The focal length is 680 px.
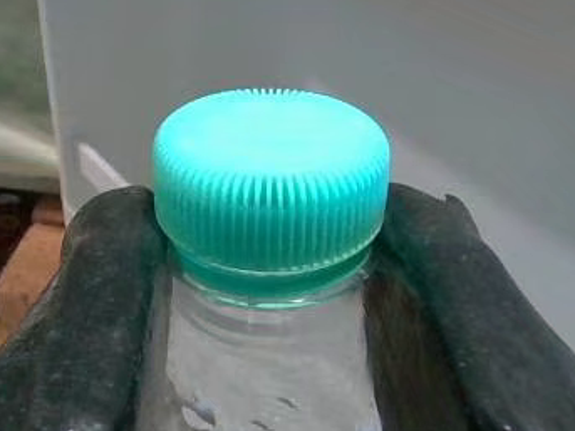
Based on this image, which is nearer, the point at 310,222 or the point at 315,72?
the point at 310,222

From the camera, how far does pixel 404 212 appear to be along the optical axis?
83mm

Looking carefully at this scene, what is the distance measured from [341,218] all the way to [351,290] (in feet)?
0.042

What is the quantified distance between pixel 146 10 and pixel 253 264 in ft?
1.066

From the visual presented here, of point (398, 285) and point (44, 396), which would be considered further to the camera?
point (398, 285)

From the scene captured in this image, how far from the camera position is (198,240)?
0.252 ft

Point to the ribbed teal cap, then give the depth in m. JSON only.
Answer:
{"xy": [270, 181], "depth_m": 0.073}

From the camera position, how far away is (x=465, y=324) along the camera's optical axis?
0.067 m

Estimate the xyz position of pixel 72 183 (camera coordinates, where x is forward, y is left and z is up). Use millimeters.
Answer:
(442, 146, 21)

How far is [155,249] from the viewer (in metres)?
0.076

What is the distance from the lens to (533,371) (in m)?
0.063

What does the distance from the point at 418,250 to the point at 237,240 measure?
0.066 ft

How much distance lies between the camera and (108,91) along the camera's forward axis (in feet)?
1.318

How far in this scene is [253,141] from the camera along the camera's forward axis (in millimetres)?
80

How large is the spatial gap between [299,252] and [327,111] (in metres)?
0.021

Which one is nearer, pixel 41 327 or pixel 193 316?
pixel 41 327

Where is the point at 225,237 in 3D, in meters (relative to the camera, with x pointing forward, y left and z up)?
(0.075, 0.007, -0.002)

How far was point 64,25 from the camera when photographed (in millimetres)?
366
